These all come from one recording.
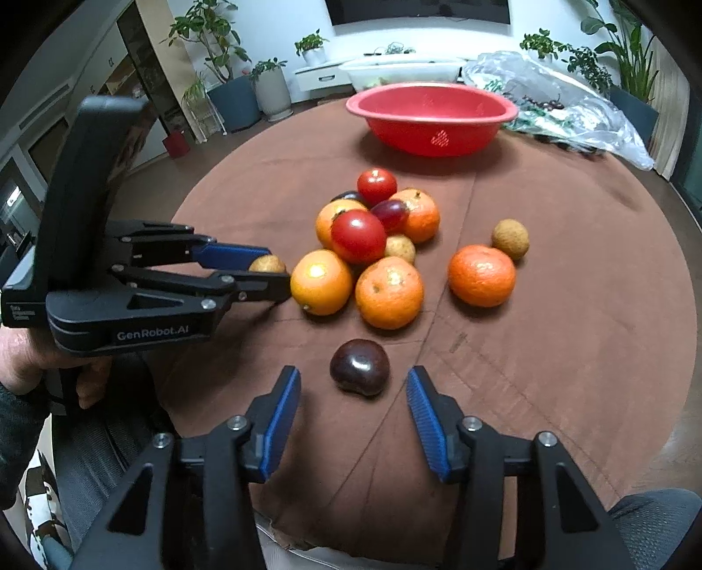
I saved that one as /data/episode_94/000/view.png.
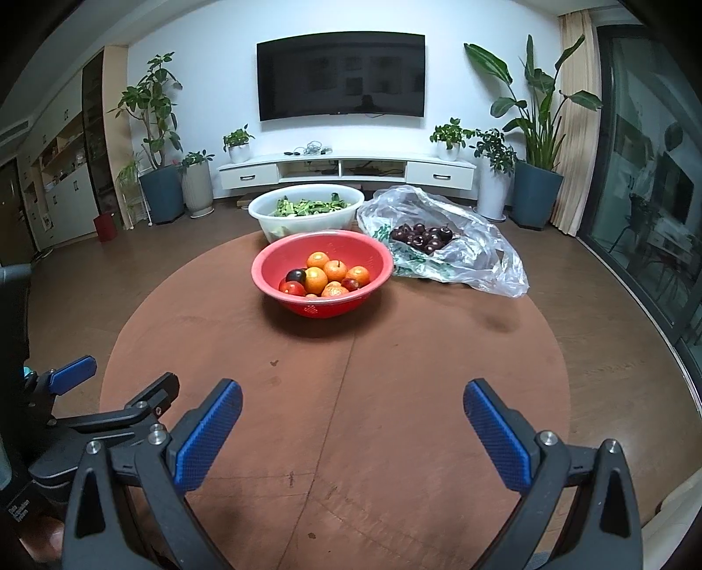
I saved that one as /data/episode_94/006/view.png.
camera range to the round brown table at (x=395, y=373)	30 centimetres.
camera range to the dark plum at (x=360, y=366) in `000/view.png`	13 centimetres.
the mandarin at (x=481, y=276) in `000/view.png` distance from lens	13 centimetres.
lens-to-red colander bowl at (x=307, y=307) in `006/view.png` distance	32 centimetres.
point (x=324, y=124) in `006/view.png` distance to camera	212 centimetres.
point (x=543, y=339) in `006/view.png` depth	33 centimetres.
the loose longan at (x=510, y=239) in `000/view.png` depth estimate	14 centimetres.
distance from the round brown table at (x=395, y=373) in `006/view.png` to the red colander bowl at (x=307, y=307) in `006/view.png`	13 centimetres.
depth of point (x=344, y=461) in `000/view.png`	12 centimetres.
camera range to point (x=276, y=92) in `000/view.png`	168 centimetres.
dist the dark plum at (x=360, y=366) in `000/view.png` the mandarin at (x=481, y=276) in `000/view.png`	8 centimetres.
